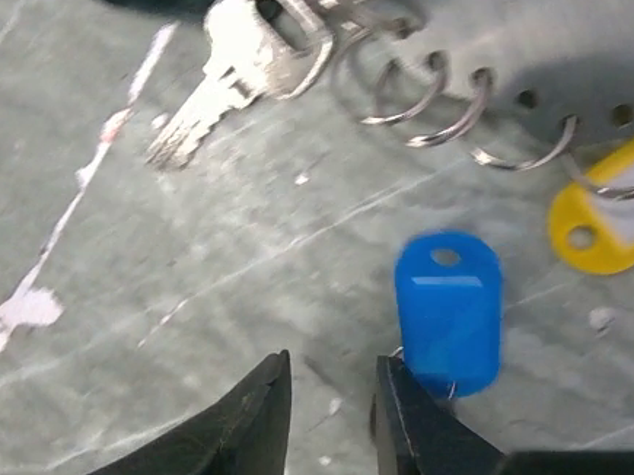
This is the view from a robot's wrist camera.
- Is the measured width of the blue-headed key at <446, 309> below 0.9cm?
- no
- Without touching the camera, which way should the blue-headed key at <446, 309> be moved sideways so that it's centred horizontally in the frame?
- left
